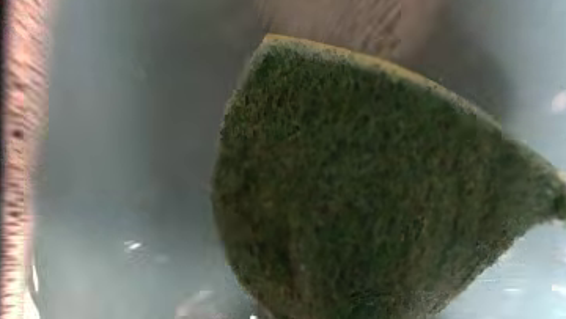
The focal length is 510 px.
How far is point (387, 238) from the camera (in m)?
0.094
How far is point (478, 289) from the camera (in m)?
0.126
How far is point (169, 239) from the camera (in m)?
0.116
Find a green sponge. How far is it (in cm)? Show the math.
Position in the image: (379, 194)
Edges: (230, 102), (447, 302)
Size in the image = sqrt((447 - 230)^2 + (302 - 102)^2) = 295 px
Real size: about 5.7 cm
Distance from the camera = focal length * real size / size in the image = 510 * 5.7 / 295 = 9.9 cm
